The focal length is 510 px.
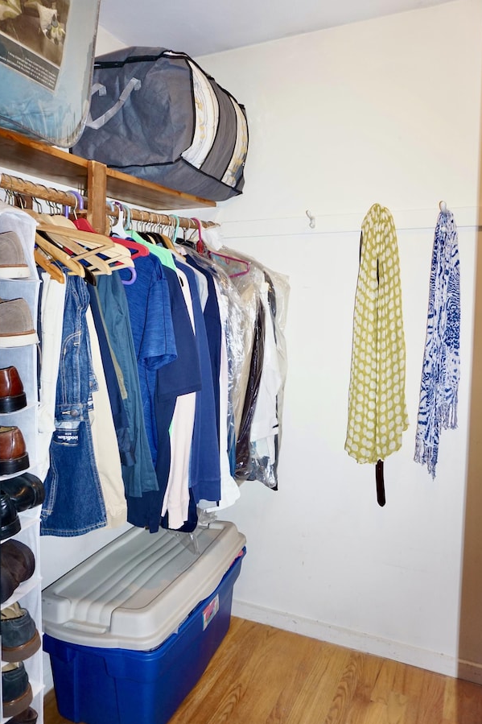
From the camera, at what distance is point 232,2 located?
72.3 inches

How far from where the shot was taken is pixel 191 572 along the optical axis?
1.83 m

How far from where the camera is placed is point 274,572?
2.30 metres

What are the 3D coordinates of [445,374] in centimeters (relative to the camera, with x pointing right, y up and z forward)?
(75, -4, 187)

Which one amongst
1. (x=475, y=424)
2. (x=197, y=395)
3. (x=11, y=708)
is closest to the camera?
(x=11, y=708)

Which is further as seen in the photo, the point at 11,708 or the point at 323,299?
the point at 323,299

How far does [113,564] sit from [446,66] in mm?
2190

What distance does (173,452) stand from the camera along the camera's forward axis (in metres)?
1.55

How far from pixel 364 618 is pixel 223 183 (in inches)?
74.4

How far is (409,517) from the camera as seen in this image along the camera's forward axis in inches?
80.7

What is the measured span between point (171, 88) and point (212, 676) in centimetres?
212

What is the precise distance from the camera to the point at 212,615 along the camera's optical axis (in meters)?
1.95

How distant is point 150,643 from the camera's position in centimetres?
156

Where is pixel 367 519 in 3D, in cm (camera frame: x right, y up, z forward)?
(53, -65, 212)

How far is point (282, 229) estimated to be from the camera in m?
2.17

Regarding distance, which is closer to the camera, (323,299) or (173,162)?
(173,162)

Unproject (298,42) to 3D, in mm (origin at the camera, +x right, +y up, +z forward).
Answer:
(233, 1301, 2071)

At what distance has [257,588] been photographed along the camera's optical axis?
7.69ft

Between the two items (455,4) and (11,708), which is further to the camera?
(455,4)

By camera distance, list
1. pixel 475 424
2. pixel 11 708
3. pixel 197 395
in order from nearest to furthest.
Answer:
pixel 11 708
pixel 197 395
pixel 475 424

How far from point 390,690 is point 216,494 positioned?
3.51ft

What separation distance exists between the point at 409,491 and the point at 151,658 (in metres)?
1.13

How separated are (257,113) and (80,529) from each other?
70.3 inches
